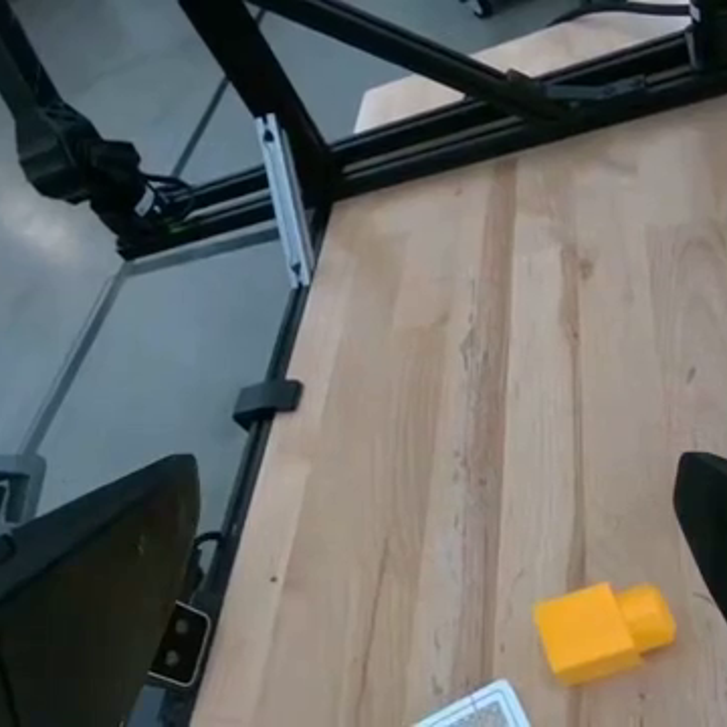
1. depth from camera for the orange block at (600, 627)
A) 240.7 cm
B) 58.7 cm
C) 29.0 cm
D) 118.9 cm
C
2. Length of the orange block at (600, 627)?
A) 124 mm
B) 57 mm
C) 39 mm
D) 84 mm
B
